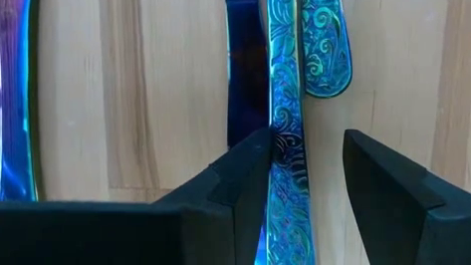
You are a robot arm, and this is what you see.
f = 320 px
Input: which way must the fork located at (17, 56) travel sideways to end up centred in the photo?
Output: right
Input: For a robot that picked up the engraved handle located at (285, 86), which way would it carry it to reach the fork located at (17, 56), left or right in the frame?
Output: left
